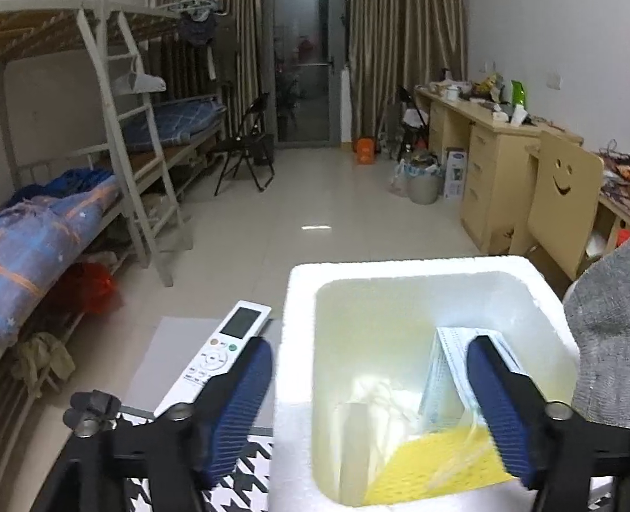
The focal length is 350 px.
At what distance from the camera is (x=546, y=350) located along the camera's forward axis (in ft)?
0.57

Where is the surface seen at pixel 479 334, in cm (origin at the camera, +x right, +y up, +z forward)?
(12.1, -5.9, 23.5)

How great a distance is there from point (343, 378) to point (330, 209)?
219.6 centimetres

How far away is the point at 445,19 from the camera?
2.75 m

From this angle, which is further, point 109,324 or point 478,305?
point 109,324

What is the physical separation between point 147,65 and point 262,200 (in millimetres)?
2202

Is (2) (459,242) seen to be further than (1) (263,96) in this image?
No

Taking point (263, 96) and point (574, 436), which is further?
point (263, 96)

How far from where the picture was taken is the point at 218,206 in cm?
260.1

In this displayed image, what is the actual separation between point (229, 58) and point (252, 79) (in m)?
0.37

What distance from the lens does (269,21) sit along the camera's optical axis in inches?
119.48

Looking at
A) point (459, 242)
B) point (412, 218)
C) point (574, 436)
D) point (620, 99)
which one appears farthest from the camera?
point (412, 218)

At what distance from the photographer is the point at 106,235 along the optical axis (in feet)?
6.67

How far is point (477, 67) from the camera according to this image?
270.2 centimetres

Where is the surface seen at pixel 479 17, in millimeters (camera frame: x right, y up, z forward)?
(1441, 2250, 2435)

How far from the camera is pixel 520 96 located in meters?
1.96

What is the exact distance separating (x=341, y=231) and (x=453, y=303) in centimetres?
193.8

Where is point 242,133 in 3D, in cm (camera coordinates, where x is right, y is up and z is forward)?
(-66.4, 107.2, 292.3)

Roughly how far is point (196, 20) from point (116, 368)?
2.39m

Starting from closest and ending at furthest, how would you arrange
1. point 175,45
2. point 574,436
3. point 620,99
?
point 574,436 → point 620,99 → point 175,45

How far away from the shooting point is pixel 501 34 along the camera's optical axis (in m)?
2.12

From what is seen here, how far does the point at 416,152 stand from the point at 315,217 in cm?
95.0

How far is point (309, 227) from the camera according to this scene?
2.23 metres
